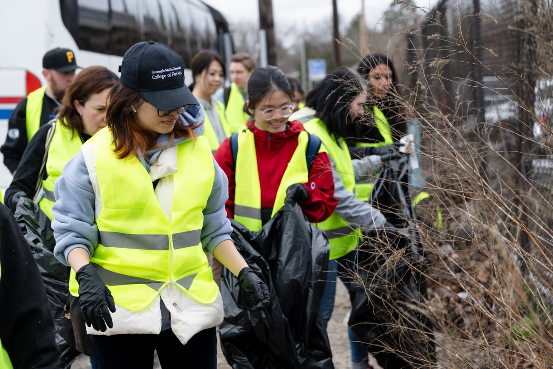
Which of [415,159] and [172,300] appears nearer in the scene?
[172,300]

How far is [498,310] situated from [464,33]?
145 inches

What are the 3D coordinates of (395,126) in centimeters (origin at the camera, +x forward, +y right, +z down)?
(378, 71, -35)

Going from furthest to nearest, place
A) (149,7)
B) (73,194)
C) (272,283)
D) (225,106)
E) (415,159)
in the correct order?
(149,7), (225,106), (415,159), (272,283), (73,194)

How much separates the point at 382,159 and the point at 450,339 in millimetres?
1402

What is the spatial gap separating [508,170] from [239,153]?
7.66ft

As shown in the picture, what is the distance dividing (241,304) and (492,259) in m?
1.20

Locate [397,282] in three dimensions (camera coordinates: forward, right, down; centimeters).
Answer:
(295, 57, 46)

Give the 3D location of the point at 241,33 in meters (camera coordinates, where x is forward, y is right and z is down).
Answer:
(46.88, -2.60, -11.28)

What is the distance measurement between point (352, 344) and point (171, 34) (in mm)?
7382

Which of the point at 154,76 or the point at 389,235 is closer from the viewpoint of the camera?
the point at 154,76

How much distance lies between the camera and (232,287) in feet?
10.1

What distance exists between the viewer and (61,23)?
6.19 metres

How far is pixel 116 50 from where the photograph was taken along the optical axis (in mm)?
7602

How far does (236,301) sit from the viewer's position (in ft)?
9.93

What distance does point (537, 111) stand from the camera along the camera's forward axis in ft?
13.5

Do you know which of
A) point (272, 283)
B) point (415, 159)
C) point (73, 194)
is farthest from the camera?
point (415, 159)

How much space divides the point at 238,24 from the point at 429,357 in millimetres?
48936

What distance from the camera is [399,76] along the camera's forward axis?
11.6 meters

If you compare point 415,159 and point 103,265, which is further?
point 415,159

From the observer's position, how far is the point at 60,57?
421cm

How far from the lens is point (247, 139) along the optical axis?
3.32 m

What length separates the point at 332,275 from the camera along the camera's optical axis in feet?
12.0
